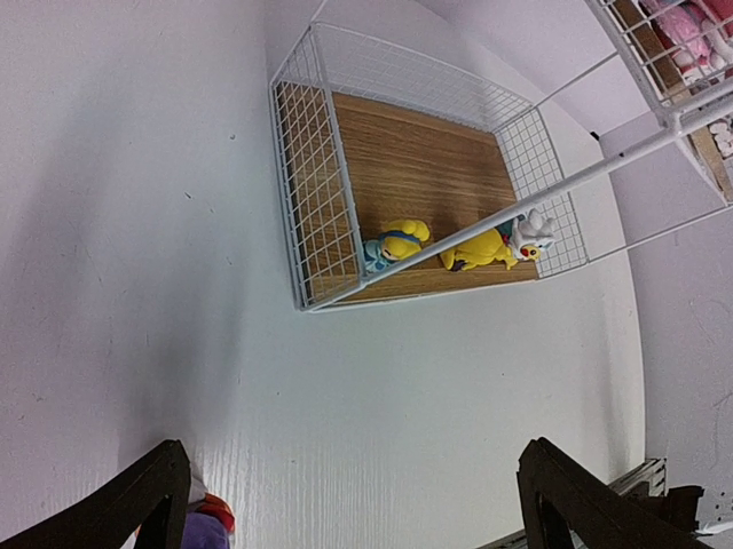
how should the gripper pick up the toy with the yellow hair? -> gently, from above, clear of the wire sides
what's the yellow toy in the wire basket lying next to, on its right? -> a mostly white toy
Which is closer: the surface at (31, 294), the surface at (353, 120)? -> The surface at (31, 294) is nearer the lens.
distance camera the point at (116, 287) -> I'd estimate 20.6 centimetres.
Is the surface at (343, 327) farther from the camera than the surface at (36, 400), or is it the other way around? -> That's the surface at (343, 327).
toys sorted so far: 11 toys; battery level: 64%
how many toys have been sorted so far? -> 11 toys have been sorted so far.
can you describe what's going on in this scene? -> a gripper's dark fingers are pointing over a plain white surface. a white wire rack with a wood-look base holds a few small toys, and part of another wire shelf with pink and red things shows at the top right. something purple and red is peeking out near the left finger.
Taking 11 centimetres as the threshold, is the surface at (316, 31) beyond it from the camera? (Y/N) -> Y.
